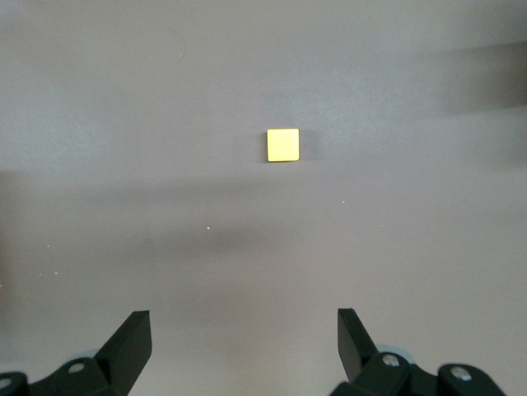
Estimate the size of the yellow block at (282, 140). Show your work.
Physical size ≈ 5.2 cm
Edge pixels: (282, 129), (282, 162)
Size in the image = 162 - 129 = 33 px
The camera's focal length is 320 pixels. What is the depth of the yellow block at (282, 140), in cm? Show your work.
Distance = focal length * physical size / size in the image = 320 * 5.2 / 33 = 50.4 cm
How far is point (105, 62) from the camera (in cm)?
54.3
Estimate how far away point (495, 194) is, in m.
0.544
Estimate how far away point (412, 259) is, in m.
0.572
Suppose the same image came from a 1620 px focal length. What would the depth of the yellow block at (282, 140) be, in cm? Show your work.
Distance = focal length * physical size / size in the image = 1620 * 5.2 / 33 = 255.3 cm
